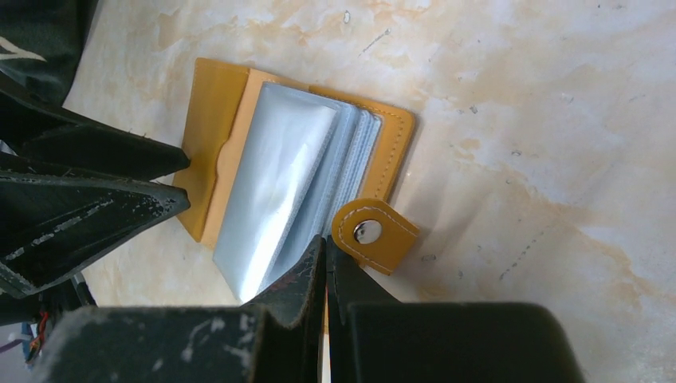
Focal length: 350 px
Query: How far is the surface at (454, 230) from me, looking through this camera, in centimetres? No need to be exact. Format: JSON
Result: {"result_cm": 13}
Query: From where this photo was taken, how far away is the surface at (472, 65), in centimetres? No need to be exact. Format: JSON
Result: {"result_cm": 13}
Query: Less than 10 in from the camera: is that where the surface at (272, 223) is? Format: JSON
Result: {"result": true}
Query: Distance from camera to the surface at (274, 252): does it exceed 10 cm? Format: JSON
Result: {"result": true}
